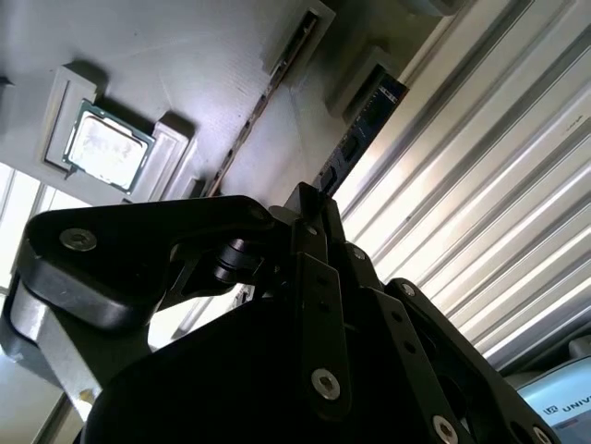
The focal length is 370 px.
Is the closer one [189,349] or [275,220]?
[189,349]

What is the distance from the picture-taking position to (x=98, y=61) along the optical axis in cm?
17.2

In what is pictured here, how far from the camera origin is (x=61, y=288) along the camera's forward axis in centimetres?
6.6

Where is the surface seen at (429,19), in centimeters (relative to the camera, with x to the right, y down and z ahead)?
(6.2, -9.3, 16.7)

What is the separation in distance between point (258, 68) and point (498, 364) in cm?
29.7

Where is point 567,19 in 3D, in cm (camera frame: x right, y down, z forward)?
(12.9, -9.5, 17.1)

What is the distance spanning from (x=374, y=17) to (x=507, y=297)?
0.697 feet

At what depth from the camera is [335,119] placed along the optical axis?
19.0 cm

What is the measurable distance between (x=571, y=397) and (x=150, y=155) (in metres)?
0.324

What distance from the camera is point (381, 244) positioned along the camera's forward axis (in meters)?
0.237

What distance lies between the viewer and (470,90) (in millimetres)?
188

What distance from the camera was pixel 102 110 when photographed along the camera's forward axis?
0.577 ft

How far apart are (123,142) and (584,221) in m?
0.277

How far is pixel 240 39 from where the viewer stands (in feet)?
0.554

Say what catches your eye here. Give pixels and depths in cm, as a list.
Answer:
- ram (362,125): 14.0 cm

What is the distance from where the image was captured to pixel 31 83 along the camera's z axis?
0.177 m

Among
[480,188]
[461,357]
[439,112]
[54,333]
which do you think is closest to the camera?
[54,333]

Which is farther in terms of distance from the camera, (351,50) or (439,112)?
(439,112)
